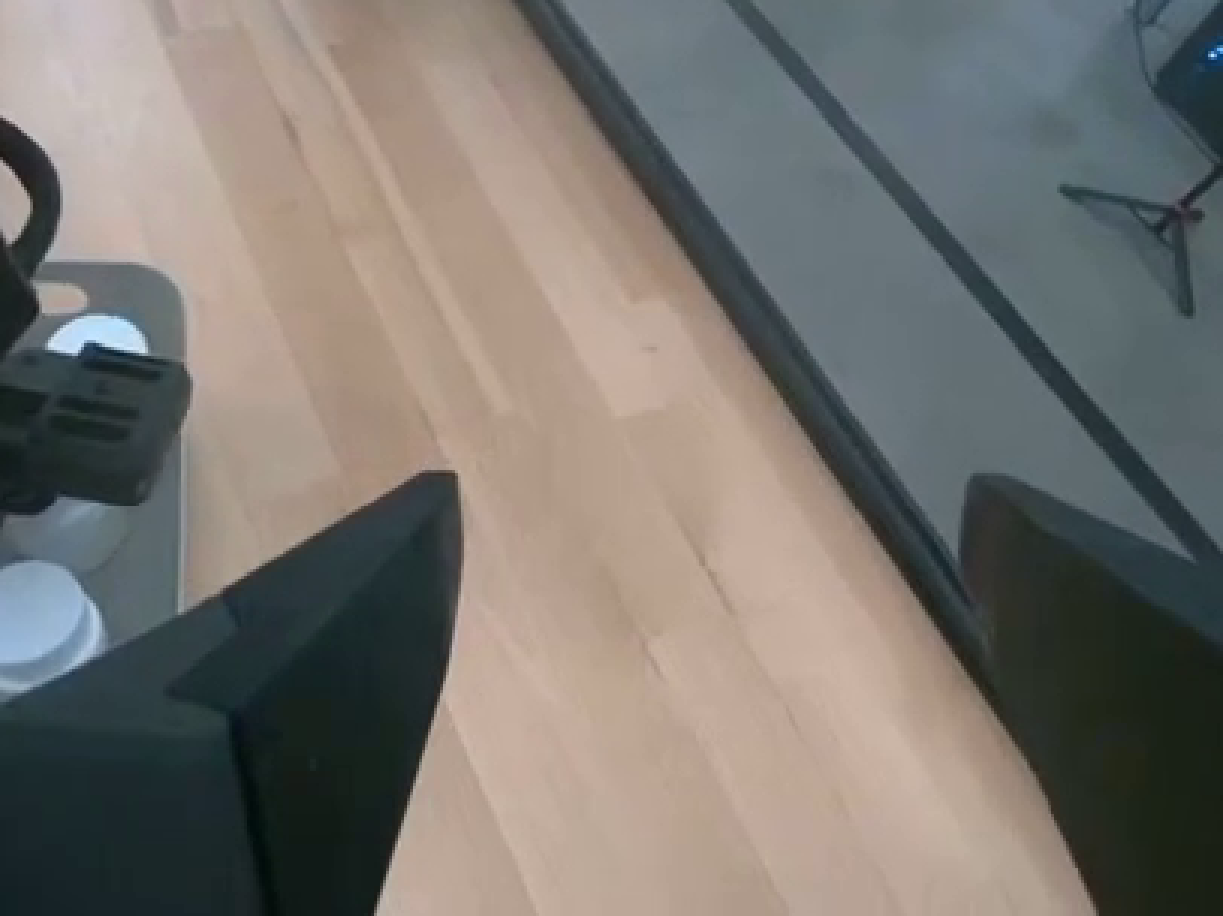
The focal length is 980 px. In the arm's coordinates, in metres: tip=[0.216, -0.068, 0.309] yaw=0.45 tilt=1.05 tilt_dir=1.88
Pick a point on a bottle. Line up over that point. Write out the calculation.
Bottle: at (28, 619)
Spot straight below the gripper: below the image
Error right in the image ≈ -0.149 m
Error up in the image ≈ 0.082 m
Image right, in the arm's axes = (cos(yaw), sin(yaw)) = (cos(0.45), sin(0.45)) = (0.900, 0.435)
Image up, in the arm's axes = (-sin(yaw), cos(yaw)) = (-0.435, 0.900)
Move = error right * image right + error up * image up = -0.149 * (0.900, 0.435) + 0.082 * (-0.435, 0.900) = (-0.170, 0.009) m
New position = tip + move = (0.216, -0.068) + (-0.170, 0.009) = (0.046, -0.059) m
Distance to move = sqrt((-0.170)^2 + 0.009^2) = 0.170 m
Already lined up (within 0.02 m)? 0.170 >= 0.02, so no
